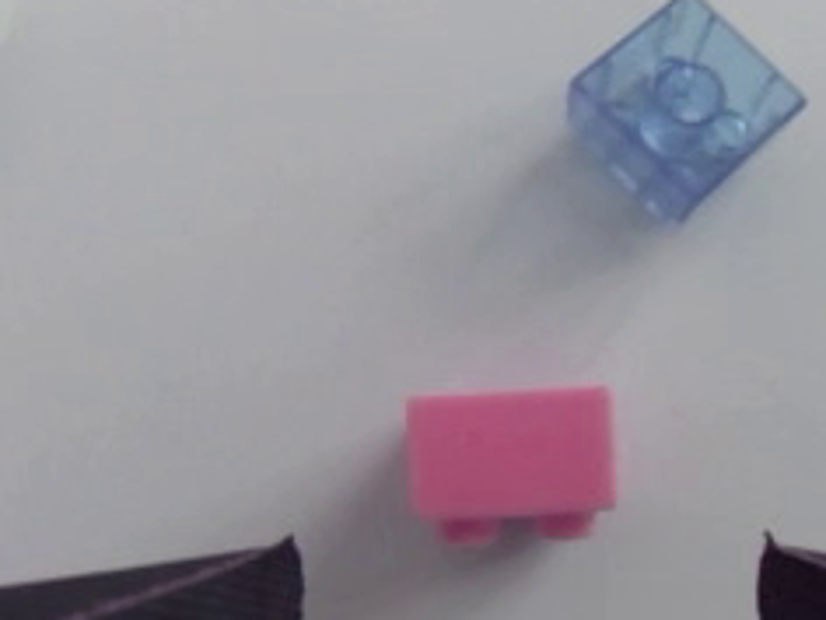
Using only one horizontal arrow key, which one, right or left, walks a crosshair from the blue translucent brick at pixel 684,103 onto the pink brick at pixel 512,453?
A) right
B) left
B
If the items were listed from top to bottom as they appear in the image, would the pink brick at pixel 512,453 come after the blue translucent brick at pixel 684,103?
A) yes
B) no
A
